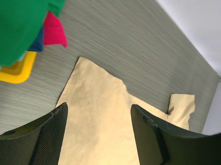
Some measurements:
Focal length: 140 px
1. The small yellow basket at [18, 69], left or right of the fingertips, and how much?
left 12.0 centimeters
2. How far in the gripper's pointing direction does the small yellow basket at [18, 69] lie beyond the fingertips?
about 7.4 centimeters
